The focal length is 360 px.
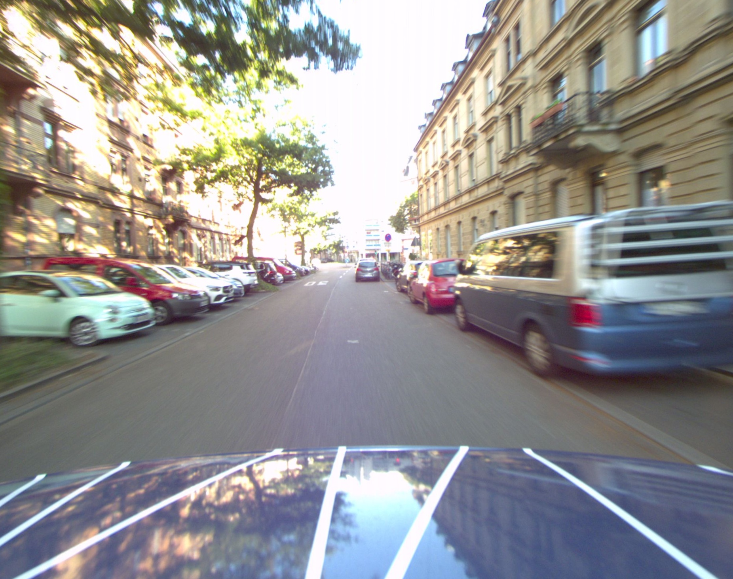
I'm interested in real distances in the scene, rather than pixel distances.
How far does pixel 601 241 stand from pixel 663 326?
988mm

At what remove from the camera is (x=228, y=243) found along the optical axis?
36.5m

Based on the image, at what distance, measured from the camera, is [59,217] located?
1440 centimetres

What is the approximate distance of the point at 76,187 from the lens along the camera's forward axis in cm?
1513

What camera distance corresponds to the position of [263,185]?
1998cm

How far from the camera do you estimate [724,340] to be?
3779mm

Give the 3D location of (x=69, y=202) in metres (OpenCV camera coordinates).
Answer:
(-13.08, -3.84, 14.73)

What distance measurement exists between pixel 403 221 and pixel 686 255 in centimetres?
5239

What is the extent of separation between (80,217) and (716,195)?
2164cm

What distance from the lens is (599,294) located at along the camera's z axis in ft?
11.7

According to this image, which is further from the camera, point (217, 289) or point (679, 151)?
point (217, 289)

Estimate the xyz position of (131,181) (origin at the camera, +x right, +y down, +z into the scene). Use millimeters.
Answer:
(-13438, -6150, 19241)

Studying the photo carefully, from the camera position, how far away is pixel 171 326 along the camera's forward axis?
9.75 m

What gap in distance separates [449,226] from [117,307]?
24.8 m

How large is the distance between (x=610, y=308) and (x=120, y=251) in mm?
21781

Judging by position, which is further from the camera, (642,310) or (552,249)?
(552,249)

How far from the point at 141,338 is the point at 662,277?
9.41m

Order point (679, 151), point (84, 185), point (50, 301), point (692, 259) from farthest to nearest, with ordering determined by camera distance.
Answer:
point (84, 185)
point (679, 151)
point (50, 301)
point (692, 259)

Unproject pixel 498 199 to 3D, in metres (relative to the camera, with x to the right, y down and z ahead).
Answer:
(6.56, -4.63, 18.52)

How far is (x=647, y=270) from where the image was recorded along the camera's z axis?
3.79 metres

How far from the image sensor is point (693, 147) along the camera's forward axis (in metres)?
8.05

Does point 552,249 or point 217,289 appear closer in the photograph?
point 552,249

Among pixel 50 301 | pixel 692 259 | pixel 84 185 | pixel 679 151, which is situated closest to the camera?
pixel 692 259
